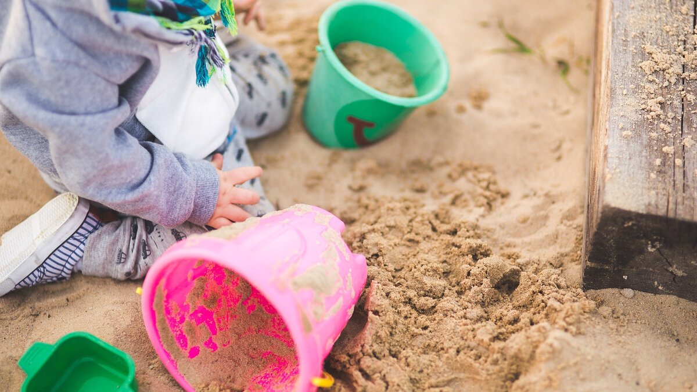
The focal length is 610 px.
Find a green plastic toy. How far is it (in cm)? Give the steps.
Location: (77, 365)
Opposite edges: (18, 364), (135, 368)
Apparent size = √((135 - 18)² + (368 - 364)²) = 117 px
True size ≈ 10.1 cm
Distance from the camera = focal length × true size / apparent size = 610 × 10.1 / 117 = 52.7 cm
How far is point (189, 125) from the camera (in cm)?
58.2
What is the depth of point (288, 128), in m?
0.793
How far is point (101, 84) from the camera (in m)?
0.469
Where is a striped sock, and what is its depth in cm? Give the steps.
Location: (63, 256)
Opposite edges: (14, 288), (99, 220)
Apparent size = √((99 - 14)² + (288 - 220)²) = 109 px
True size ≈ 10.4 cm
Distance from the camera = focal length × true size / apparent size = 610 × 10.4 / 109 = 58.2 cm
